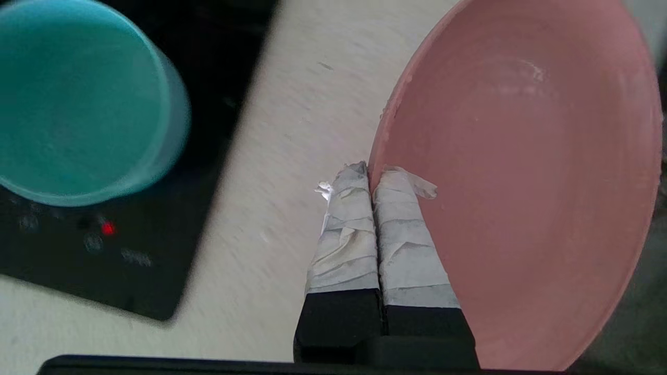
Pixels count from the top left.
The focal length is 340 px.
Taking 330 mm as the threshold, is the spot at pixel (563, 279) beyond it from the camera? no
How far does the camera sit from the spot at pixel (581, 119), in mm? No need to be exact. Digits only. 185
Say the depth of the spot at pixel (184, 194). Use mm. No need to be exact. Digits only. 240
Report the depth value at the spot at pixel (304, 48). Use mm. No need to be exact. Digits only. 242
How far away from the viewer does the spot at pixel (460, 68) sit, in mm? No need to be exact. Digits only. 155
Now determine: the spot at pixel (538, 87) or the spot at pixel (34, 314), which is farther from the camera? spot at pixel (34, 314)
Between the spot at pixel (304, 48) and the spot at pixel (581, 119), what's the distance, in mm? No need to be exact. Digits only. 179
